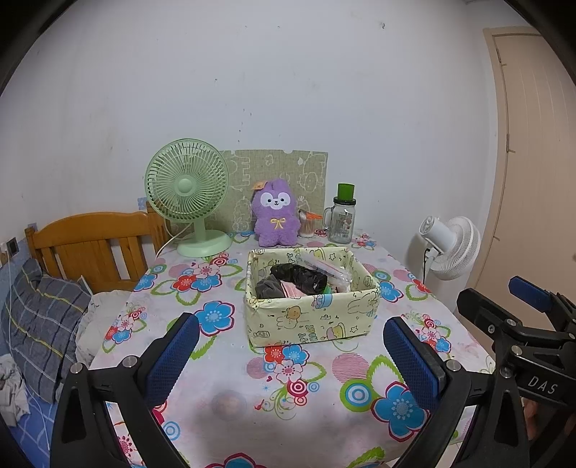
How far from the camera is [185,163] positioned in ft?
1.47

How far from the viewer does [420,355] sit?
6.9cm

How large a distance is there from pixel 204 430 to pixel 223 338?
0.538 ft

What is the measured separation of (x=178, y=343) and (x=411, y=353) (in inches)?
3.94

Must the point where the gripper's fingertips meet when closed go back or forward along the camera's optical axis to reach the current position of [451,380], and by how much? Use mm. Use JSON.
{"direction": "back", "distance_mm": 79}

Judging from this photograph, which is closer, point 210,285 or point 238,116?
point 210,285

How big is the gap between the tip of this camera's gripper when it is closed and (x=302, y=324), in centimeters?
18.7

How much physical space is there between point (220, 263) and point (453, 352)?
1.858 feet

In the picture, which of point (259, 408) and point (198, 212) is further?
point (198, 212)

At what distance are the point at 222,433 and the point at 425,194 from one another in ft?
3.45

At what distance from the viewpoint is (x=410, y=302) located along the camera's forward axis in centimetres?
42.4

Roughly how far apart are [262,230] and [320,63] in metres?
0.63

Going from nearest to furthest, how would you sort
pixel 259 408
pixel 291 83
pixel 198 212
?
pixel 259 408
pixel 198 212
pixel 291 83

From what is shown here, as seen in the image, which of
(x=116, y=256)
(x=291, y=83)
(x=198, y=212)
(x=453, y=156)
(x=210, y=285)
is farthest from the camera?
(x=453, y=156)

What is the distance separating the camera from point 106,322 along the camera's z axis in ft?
1.35

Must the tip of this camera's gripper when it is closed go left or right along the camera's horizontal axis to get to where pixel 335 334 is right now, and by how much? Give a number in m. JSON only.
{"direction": "right", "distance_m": 0.072}

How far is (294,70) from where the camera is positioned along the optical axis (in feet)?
1.83

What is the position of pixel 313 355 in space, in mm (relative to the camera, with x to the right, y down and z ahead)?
(35, 159, 314)

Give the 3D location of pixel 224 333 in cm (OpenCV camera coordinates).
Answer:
(-11.2, 13.8, 34.4)

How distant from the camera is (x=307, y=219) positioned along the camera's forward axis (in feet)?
2.29

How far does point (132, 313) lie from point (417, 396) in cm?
47.5

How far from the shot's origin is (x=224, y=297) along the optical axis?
1.429ft

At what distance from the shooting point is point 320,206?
78.6 centimetres

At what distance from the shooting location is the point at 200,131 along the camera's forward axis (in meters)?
0.60

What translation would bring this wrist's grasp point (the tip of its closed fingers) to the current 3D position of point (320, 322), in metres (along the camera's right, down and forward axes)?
(0.045, 0.068, 0.178)

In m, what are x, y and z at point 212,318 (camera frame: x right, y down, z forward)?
(-0.143, 0.122, 0.378)

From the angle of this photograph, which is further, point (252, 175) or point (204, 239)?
point (252, 175)
